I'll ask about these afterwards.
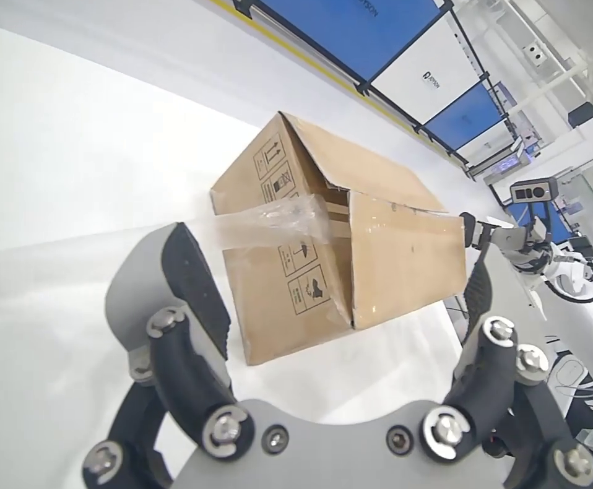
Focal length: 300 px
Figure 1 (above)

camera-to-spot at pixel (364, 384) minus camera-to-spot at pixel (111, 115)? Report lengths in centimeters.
By about 7.1 centimeters.
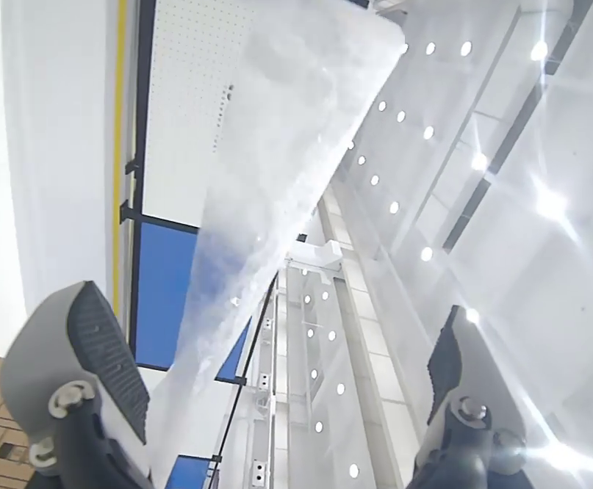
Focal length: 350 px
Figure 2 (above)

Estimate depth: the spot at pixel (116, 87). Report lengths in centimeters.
191.2 centimeters, roughly.
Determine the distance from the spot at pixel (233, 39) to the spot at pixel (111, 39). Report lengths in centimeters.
It's about 61.7 centimeters.
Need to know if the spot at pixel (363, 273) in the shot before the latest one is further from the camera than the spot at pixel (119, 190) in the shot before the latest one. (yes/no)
no
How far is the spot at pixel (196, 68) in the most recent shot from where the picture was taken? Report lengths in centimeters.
It's 204.7 centimeters away.
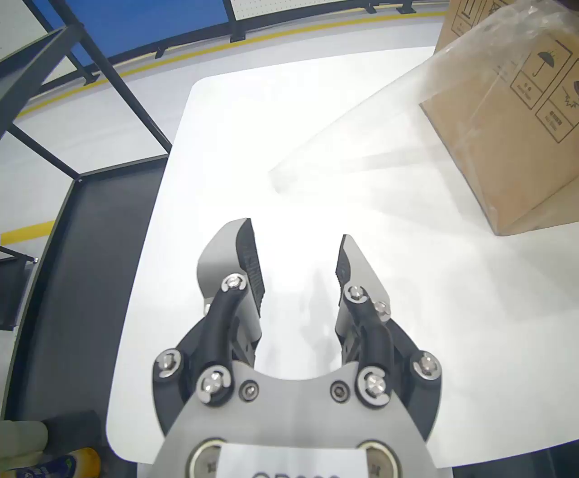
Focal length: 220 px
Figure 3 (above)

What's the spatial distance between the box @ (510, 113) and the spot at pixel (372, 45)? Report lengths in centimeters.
Roughly 187.5 centimeters.
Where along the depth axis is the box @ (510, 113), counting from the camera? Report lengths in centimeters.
The box @ (510, 113) sits about 16.9 centimeters away.
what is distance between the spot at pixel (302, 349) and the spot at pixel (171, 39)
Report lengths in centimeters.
Straight line: 258.0 centimeters.
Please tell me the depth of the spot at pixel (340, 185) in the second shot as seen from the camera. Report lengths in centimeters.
About 1153.7 centimeters from the camera.
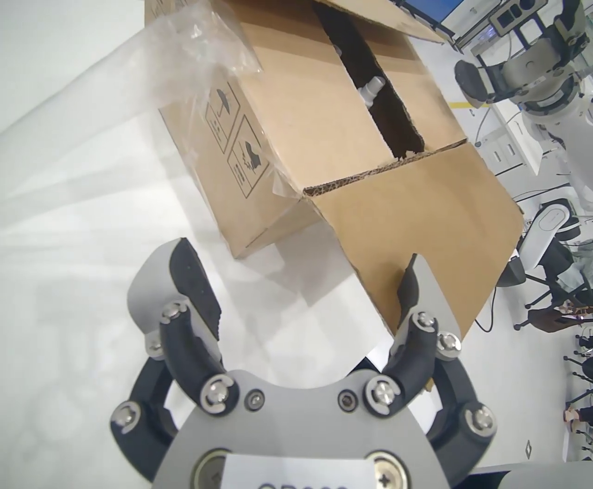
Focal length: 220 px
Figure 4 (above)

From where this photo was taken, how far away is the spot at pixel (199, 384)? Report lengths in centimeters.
Estimated at 6.5 centimeters.
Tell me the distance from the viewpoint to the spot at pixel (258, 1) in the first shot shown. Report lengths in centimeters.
I'd estimate 209.0 centimeters.
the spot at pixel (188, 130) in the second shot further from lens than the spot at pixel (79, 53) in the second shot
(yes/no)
yes
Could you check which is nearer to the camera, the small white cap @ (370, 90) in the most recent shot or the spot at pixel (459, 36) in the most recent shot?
The small white cap @ (370, 90) in the most recent shot is nearer.
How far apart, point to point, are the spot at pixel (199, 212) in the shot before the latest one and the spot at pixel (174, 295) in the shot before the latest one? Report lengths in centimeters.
Looks like 11.0 centimeters.
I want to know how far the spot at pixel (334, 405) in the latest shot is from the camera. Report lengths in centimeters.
Around 6.2 centimeters.
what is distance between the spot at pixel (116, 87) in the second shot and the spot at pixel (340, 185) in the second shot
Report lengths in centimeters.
Looks like 995.8 centimeters.
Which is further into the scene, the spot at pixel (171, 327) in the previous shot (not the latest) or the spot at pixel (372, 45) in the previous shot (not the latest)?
The spot at pixel (372, 45) in the previous shot (not the latest).
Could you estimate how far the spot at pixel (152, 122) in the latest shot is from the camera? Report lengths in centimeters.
I'd estimate 25.0 centimeters.
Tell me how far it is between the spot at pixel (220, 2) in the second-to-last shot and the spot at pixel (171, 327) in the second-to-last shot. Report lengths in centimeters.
roughly 237.4 centimeters
